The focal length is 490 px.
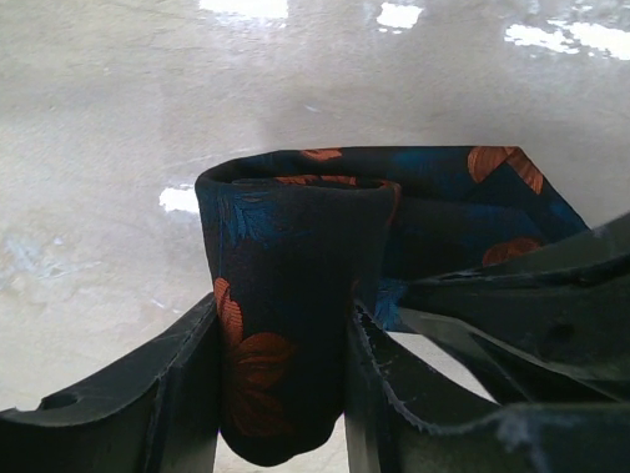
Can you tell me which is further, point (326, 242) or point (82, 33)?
point (82, 33)

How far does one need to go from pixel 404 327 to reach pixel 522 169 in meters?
0.074

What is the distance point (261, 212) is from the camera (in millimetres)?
111

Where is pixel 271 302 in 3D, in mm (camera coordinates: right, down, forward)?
(-10, 15, 113)

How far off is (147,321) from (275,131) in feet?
0.333

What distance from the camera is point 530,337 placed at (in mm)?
102

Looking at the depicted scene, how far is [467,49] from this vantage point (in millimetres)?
170

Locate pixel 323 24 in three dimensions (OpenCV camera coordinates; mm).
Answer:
(3, -75, 171)

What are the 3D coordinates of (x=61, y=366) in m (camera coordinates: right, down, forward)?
(-0.118, 0.060, 0.225)

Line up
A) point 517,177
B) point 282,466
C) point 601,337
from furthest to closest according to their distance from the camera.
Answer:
1. point 282,466
2. point 517,177
3. point 601,337

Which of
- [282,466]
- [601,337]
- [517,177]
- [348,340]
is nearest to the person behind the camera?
[601,337]

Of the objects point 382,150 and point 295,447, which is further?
point 382,150

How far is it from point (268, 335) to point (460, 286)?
61 millimetres

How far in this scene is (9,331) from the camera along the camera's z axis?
0.221 m

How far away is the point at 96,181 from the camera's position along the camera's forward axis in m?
0.195

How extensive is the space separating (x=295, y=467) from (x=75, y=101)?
7.45 inches

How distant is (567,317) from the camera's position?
97 mm

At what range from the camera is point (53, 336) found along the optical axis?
0.722ft

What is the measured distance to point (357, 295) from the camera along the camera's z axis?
0.418 ft

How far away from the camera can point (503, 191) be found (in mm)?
178

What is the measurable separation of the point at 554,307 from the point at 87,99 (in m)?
0.174

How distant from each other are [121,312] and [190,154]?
0.079 meters

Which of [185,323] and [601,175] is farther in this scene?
[601,175]
